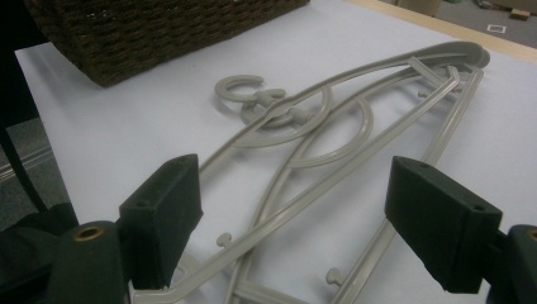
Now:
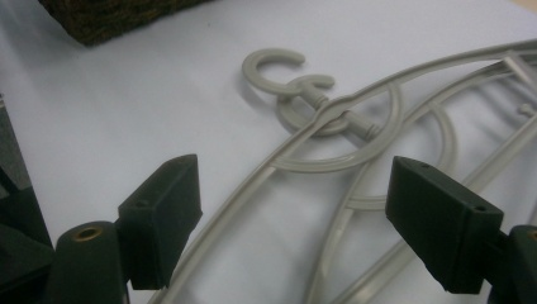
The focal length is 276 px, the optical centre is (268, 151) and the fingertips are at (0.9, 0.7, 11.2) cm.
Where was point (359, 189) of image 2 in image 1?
[298, 157]
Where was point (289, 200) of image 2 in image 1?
[246, 169]
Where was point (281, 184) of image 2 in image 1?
[242, 161]
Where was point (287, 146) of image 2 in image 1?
[244, 132]
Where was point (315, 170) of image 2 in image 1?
[264, 144]
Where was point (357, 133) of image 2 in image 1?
[300, 123]
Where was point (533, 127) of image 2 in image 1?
[428, 102]
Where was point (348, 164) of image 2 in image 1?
[288, 139]
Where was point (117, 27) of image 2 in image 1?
[125, 71]
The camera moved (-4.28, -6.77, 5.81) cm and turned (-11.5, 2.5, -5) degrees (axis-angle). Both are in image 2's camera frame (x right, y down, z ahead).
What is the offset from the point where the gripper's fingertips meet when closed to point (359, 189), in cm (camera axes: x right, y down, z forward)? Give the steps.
Match in image 1: (298, 157)
Lens distortion: small
With the camera's turn undone = (298, 157) rotated by (11.5, -2.5, 5) degrees = (288, 103)
Parallax in y = 103 − 189 = -86 px
Pixels from centre = 103 − 151 = -48 px
Depth = (focal length × move down − pixels from centre × move ahead) ÷ parallax = (276 × (-6.77) − (-48) × 5.81) ÷ (-86) = (-1868.52 − (-278.88)) ÷ (-86) = -1589.64 ÷ (-86) = 18.5 cm
Right of the camera = (x − centre x) × depth ÷ focal length = (359 − 268) × 18.5 ÷ 276 = 6.1 cm
Down from the camera = (y − centre y) × depth ÷ focal length = (189 − 151) × 18.5 ÷ 276 = 2.5 cm
From the fingertips = (right, down, depth) − fingertips = (6.1, 2.5, 18.5) − (0.9, 0.7, 11.2) = (5.2, 1.8, 7.3) cm
Would the fingertips close on that exact spot? no
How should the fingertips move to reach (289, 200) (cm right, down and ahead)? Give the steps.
Match in image 1: (246, 169)
Lens distortion: small
With the camera's turn undone = (246, 169) rotated by (11.5, -2.5, 5) degrees = (235, 111)
Parallax in y = 111 − 200 = -89 px
Pixels from centre = 111 − 151 = -40 px
Depth = (focal length × move down − pixels from centre × move ahead) ÷ parallax = (276 × (-6.77) − (-40) × 5.81) ÷ (-89) = (-1868.52 − (-232.4)) ÷ (-89) = -1636.12 ÷ (-89) = 18.4 cm
Right of the camera = (x − centre x) × depth ÷ focal length = (289 − 268) × 18.4 ÷ 276 = 1.4 cm
Down from the camera = (y − centre y) × depth ÷ focal length = (200 − 151) × 18.4 ÷ 276 = 3.3 cm
From the fingertips = (right, down, depth) − fingertips = (1.4, 3.3, 18.4) − (0.9, 0.7, 11.2) = (0.5, 2.6, 7.2) cm
Would the fingertips close on that exact spot? no
